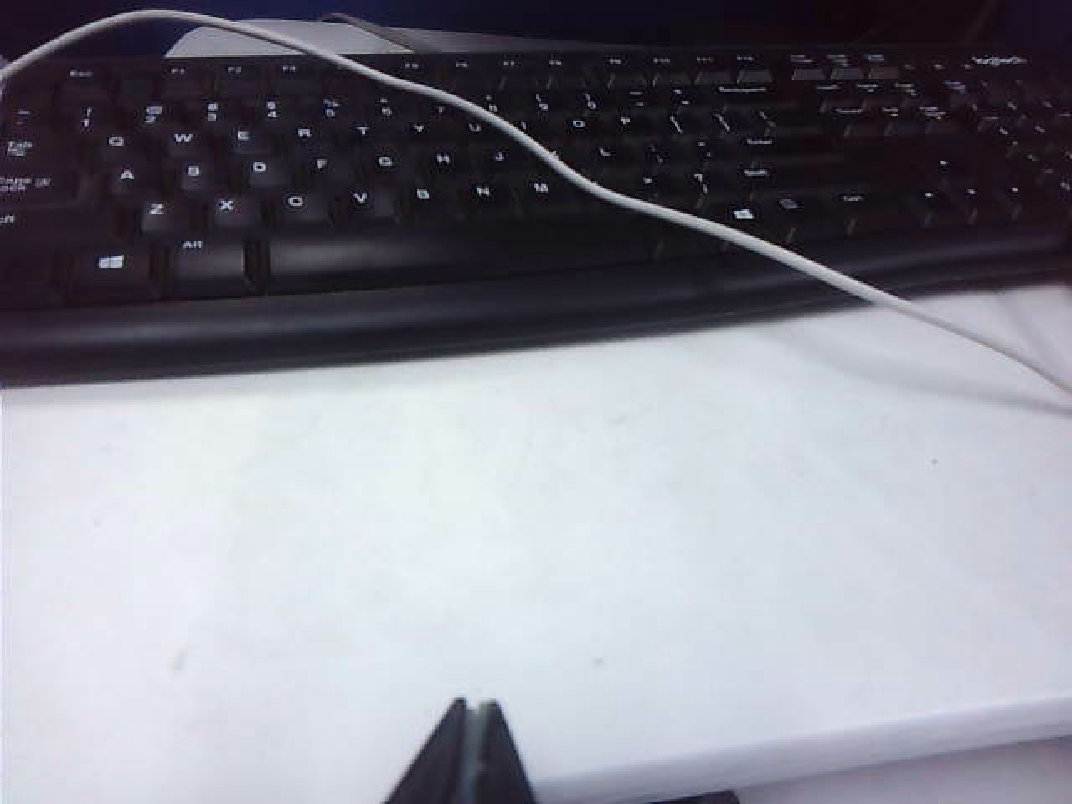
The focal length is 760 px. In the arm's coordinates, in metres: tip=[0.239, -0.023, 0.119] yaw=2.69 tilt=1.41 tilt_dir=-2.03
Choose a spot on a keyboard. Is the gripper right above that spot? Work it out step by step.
Keyboard: at (421, 186)
Spot straight below the gripper: below the picture
Offset right in the picture ~ -0.033 m
Offset up in the picture ~ 0.178 m
Picture right, in the arm's axes = (cos(yaw), sin(yaw)) = (cos(2.69), sin(2.69)) = (-0.900, 0.436)
Picture up, in the arm's axes = (-sin(yaw), cos(yaw)) = (-0.436, -0.900)
Move = offset right * picture right + offset up * picture up = -0.033 * (-0.900, 0.436) + 0.178 * (-0.436, -0.900) = (-0.048, -0.175) m
New position = tip + move = (0.239, -0.023) + (-0.048, -0.175) = (0.191, -0.198) m
Distance to move = sqrt((-0.048)**2 + (-0.175)**2) = 0.181 m
Lined up (within 0.02 m)? 0.181 >= 0.02, so no
